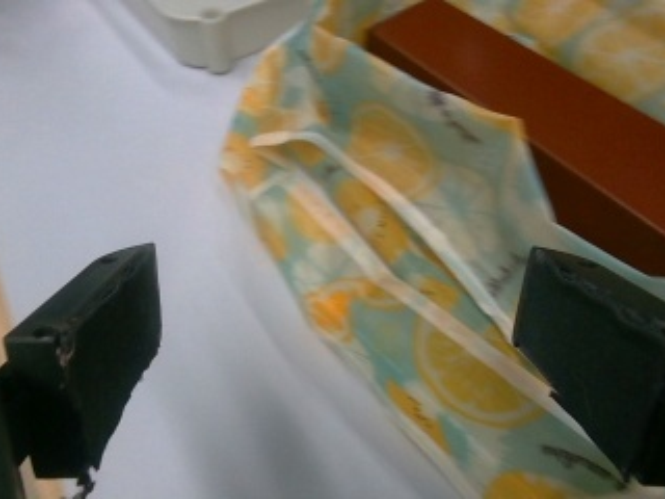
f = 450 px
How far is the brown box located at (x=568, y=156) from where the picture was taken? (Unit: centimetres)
18.4 centimetres

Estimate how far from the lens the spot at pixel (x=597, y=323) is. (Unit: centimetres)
7.7 centimetres

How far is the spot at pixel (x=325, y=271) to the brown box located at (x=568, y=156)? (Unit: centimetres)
10.6 centimetres

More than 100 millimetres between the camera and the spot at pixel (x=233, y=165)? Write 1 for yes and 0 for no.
1

